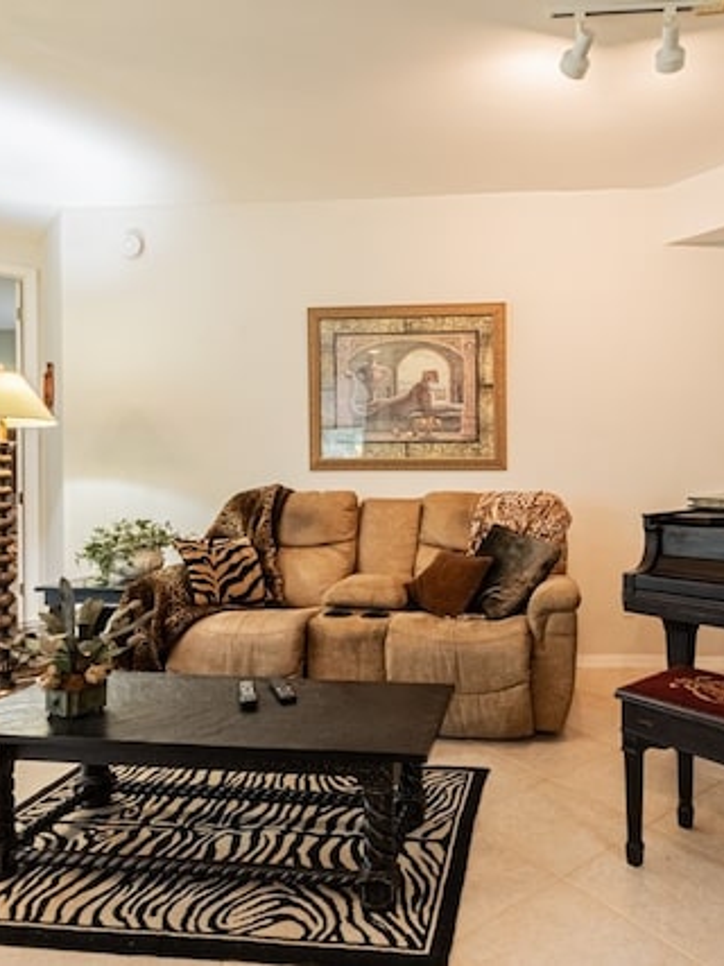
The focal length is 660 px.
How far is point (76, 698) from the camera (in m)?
1.82
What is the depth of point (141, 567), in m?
3.34
